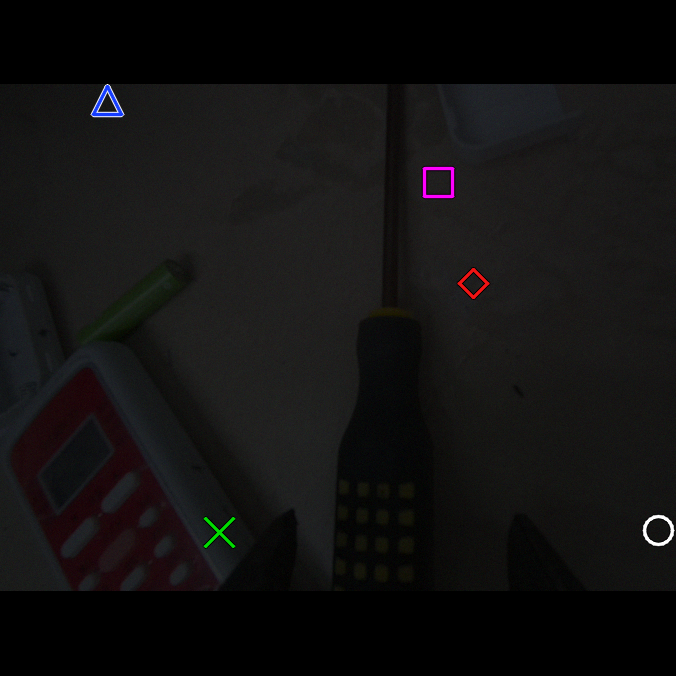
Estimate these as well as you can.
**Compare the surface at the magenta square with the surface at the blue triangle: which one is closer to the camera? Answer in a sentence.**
Looking at the surface at the magenta square and the surface at the blue triangle, the camera sits closer to the surface at the magenta square.

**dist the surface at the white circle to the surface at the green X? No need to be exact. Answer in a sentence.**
The direct distance between the surface at the white circle and the surface at the green X works out to 12 cm.

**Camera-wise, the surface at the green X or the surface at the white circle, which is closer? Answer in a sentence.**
Between the surface at the green X and the surface at the white circle, the one that comes first in depth is the surface at the white circle.

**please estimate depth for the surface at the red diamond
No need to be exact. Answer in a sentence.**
The image puts the surface at the red diamond at a depth of 11 cm.

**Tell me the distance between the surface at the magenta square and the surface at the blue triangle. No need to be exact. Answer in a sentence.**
Taking depth into account, the surface at the magenta square and the surface at the blue triangle are 15 cm apart.

